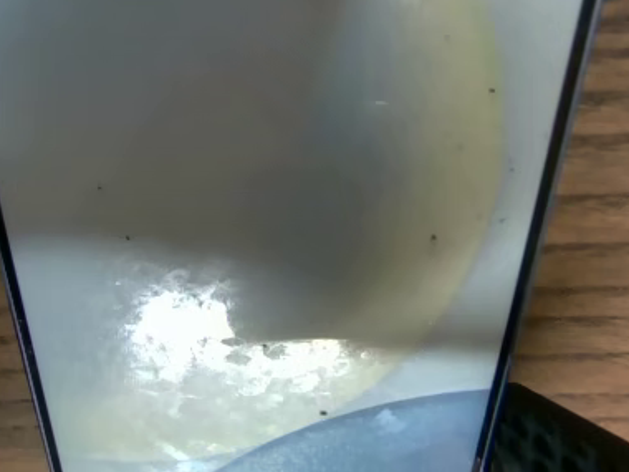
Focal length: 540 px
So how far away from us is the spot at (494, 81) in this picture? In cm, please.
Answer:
About 7.6 cm
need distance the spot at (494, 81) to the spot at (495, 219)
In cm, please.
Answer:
About 2.1 cm
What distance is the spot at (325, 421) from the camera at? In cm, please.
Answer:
About 9.9 cm
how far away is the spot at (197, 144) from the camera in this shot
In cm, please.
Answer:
About 7.3 cm
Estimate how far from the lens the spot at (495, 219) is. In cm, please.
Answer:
About 8.6 cm
